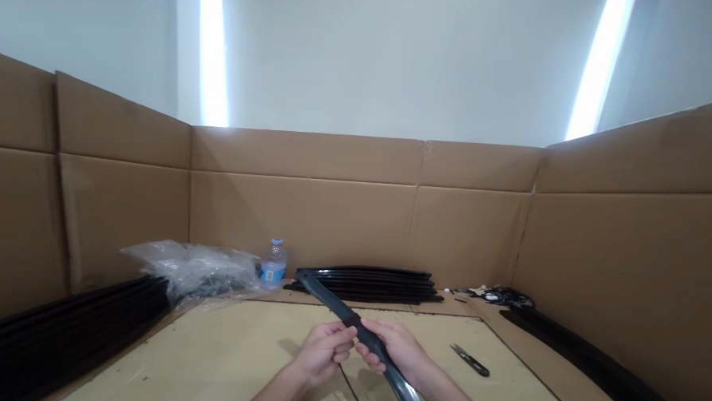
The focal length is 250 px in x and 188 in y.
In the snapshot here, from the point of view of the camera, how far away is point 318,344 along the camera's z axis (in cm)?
33.9

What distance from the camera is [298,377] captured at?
310 mm

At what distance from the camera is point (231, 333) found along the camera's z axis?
1.597ft

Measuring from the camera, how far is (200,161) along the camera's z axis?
798 mm

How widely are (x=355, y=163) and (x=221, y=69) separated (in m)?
0.740

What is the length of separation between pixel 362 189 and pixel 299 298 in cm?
46.5

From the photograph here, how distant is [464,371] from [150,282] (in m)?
0.692

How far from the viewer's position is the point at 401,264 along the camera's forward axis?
0.822 metres

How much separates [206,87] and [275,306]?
102.6 centimetres

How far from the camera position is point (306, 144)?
79.2 centimetres

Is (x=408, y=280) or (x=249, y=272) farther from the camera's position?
(x=408, y=280)

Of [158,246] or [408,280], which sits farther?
[408,280]

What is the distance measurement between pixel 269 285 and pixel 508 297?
732mm

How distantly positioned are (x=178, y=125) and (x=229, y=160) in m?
0.171

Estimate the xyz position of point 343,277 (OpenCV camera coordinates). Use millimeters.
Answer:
(-37, 314, 746)

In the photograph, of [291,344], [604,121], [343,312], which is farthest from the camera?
[604,121]

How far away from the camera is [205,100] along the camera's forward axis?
3.154ft

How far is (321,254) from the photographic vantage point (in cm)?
81.4

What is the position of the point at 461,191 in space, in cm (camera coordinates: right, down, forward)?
(33.1, -3.6, 80.7)

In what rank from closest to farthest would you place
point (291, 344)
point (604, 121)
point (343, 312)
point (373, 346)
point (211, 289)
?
point (373, 346) → point (343, 312) → point (291, 344) → point (211, 289) → point (604, 121)

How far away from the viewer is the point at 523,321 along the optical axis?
622 millimetres

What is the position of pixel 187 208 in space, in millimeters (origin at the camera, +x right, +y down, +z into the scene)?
(-558, 38, 821)

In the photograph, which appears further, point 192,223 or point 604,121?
point 604,121
